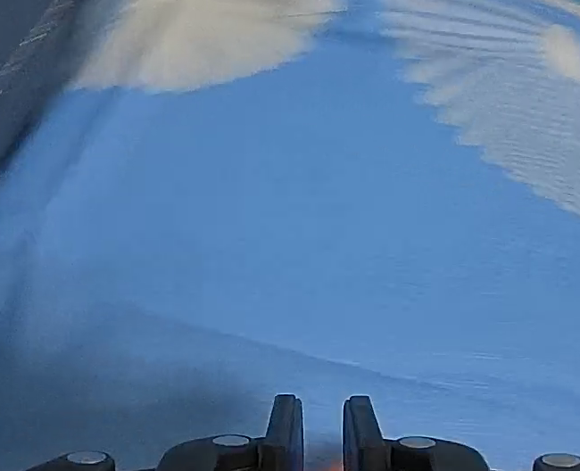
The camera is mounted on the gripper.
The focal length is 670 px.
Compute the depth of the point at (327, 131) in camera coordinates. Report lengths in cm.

33.5 centimetres.

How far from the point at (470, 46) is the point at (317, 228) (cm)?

16.6 centimetres.

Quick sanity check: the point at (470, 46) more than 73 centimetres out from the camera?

No.

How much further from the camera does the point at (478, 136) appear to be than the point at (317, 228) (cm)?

4.7 centimetres.

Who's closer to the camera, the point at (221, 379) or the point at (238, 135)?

The point at (221, 379).

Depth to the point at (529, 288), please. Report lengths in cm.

29.1 centimetres.

